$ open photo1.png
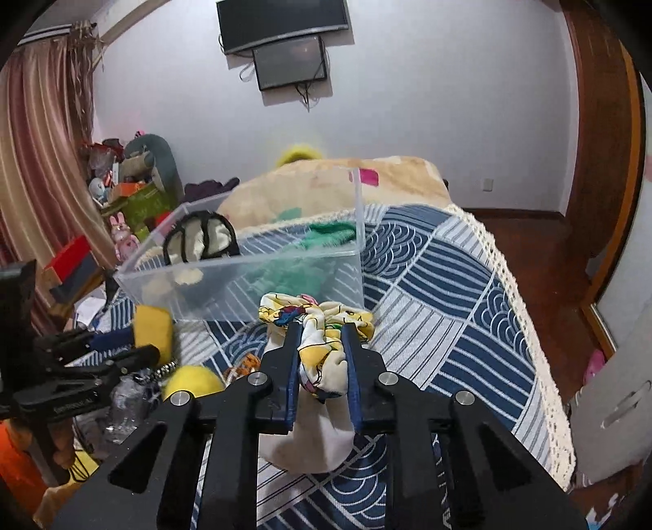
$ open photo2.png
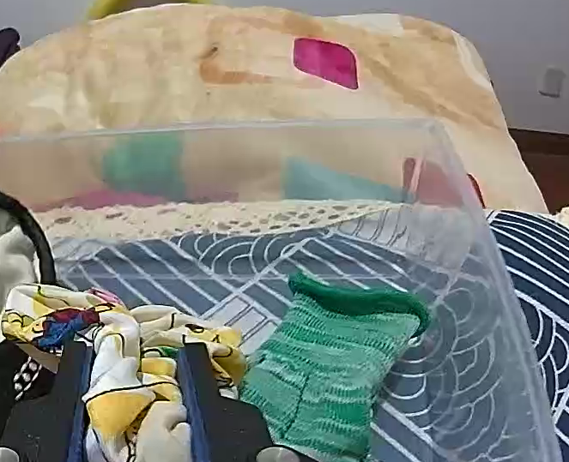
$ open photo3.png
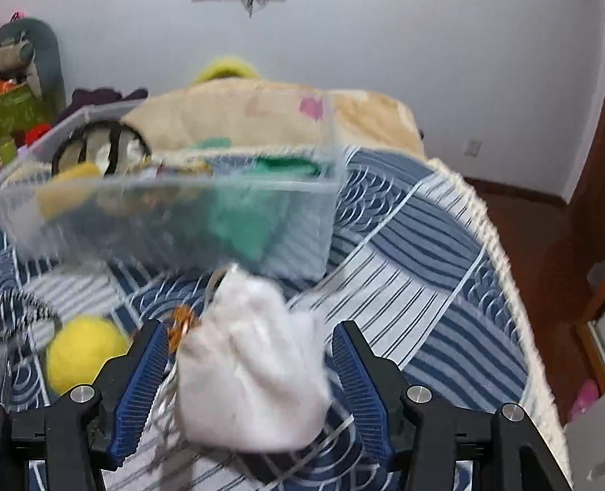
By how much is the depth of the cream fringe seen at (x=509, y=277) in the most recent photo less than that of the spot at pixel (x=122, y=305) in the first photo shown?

2.9 inches

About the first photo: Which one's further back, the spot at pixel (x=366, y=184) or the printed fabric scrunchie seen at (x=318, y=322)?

the spot at pixel (x=366, y=184)

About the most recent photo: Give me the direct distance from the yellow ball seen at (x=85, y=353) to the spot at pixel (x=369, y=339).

5.7 inches

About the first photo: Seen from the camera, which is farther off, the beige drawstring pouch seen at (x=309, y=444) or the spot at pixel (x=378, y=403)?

the beige drawstring pouch seen at (x=309, y=444)

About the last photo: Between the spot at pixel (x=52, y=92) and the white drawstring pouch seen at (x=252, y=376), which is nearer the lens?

the white drawstring pouch seen at (x=252, y=376)

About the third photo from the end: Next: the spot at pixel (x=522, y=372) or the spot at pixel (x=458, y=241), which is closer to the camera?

the spot at pixel (x=522, y=372)

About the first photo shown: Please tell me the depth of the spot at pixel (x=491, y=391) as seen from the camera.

4.7 inches

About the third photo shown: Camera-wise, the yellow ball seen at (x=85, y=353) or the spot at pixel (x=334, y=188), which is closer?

the yellow ball seen at (x=85, y=353)

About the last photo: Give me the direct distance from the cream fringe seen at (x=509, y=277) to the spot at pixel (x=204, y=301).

8.7 inches

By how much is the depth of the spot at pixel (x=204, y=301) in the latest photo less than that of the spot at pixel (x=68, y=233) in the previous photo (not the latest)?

2.6 inches

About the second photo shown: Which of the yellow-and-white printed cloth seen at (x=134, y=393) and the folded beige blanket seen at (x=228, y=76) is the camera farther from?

the folded beige blanket

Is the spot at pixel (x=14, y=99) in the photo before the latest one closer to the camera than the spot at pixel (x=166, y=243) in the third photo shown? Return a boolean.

false

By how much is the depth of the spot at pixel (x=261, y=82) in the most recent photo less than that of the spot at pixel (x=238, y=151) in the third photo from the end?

26.3 inches

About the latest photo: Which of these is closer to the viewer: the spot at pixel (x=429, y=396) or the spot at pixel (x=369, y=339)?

the spot at pixel (x=429, y=396)

